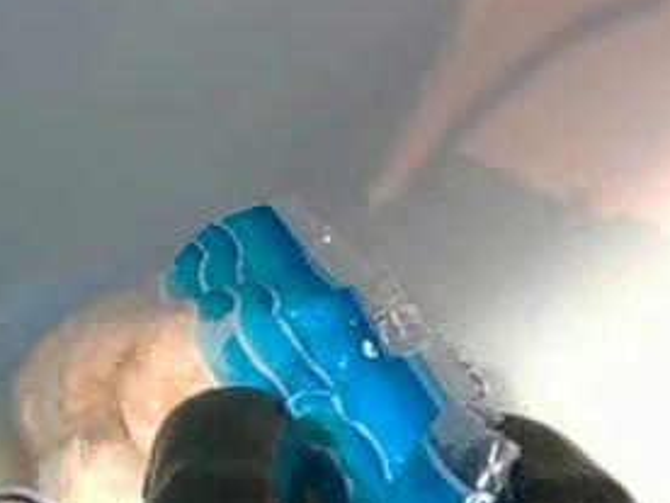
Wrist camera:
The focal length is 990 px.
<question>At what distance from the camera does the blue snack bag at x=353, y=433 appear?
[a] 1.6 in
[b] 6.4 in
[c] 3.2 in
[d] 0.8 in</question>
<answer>c</answer>
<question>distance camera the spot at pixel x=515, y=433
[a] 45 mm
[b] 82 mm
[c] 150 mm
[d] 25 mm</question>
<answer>b</answer>
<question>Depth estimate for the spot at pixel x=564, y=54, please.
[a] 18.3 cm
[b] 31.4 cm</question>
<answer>a</answer>
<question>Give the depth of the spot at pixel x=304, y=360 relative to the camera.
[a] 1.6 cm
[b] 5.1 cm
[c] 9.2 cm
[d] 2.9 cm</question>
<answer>c</answer>
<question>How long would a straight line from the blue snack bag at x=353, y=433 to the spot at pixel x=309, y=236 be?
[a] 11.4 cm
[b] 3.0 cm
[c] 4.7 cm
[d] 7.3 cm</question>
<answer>b</answer>
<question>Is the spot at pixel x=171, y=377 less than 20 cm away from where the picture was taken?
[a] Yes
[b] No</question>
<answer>a</answer>
